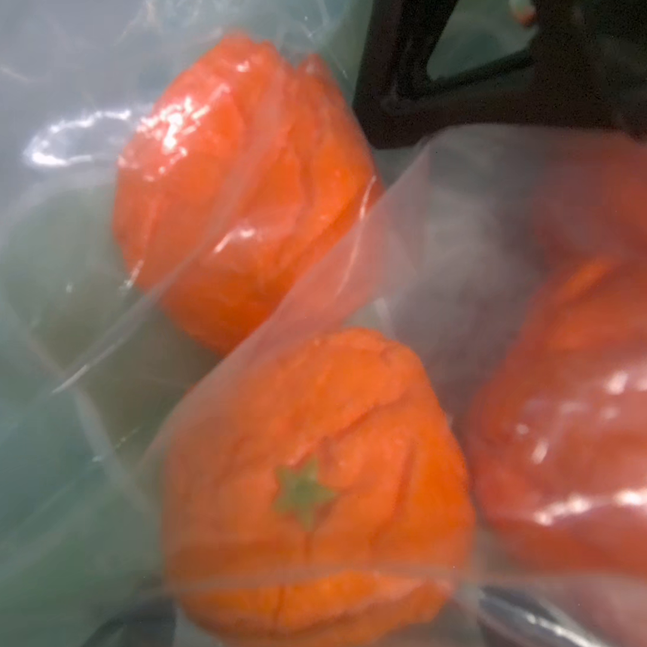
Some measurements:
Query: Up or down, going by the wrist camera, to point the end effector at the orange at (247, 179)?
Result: Up, in the camera frame.
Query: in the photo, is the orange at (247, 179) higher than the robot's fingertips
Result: Yes.
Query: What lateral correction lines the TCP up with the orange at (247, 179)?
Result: I'd say 1.7 centimetres left.
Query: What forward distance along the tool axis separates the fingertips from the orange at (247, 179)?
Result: Estimated 3.1 centimetres.
